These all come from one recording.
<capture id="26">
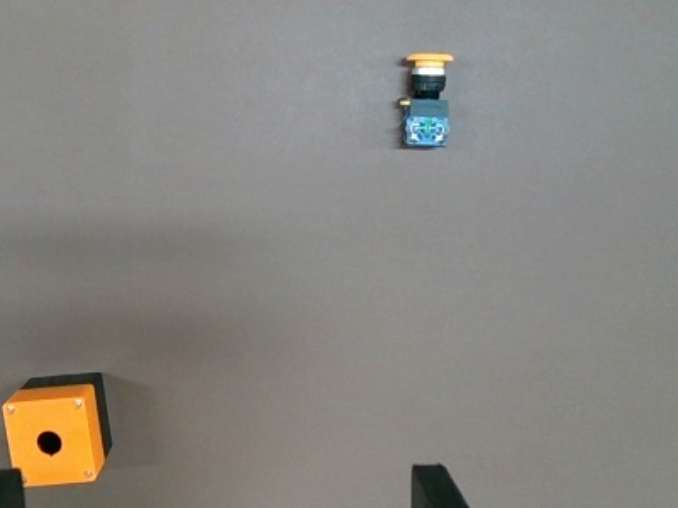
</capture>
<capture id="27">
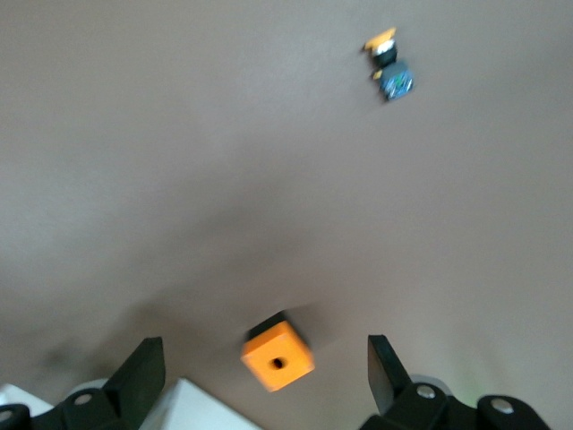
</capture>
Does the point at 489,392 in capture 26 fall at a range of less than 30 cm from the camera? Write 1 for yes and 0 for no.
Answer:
0
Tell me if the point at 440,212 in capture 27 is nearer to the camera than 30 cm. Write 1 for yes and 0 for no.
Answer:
0
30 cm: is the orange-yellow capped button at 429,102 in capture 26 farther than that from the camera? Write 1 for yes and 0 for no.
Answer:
1
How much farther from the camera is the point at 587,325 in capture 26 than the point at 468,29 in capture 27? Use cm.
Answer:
19.5 cm
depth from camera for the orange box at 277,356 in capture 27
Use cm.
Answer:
50.2 cm
